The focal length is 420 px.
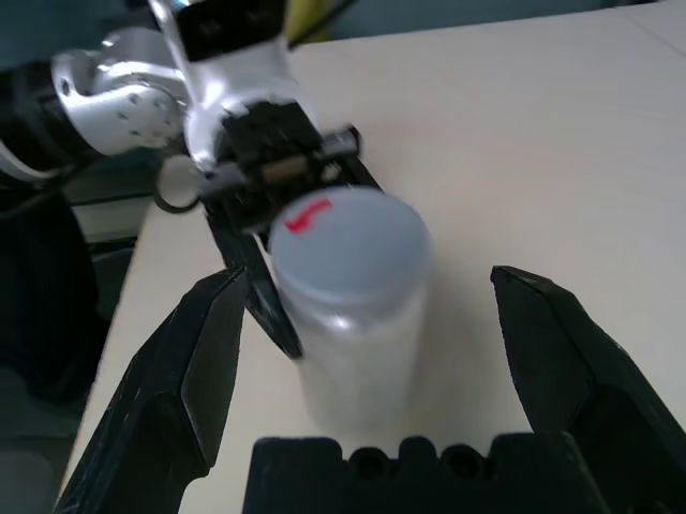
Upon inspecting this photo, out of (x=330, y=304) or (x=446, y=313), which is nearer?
(x=330, y=304)

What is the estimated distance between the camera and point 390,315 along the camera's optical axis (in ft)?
0.428

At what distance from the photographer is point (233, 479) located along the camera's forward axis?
0.221m

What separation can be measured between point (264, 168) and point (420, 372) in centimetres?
15.2

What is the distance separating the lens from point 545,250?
309mm

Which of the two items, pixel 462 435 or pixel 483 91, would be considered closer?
pixel 462 435

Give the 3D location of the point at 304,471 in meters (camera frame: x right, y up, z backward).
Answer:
(-0.005, -0.030, -0.058)

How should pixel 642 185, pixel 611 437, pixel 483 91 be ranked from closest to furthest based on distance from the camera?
pixel 611 437 → pixel 642 185 → pixel 483 91

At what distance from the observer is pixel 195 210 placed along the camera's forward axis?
0.379 meters

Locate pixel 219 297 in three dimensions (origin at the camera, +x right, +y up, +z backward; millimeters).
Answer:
(-28, -10, -101)

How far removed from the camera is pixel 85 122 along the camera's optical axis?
9.08 inches

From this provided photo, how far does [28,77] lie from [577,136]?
1.428ft

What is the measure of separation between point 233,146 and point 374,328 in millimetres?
105

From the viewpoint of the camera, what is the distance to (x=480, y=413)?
0.234 m

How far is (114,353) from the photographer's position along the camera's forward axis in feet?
0.926

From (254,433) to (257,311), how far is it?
107 mm

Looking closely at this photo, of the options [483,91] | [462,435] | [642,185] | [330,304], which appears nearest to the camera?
[330,304]

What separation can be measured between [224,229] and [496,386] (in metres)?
0.177

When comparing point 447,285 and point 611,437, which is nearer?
point 611,437

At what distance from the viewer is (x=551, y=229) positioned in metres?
0.322

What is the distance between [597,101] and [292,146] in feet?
1.340

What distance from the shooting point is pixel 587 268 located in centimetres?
29.4

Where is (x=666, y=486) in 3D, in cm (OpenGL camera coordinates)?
(5.0, -3.5, -6.3)
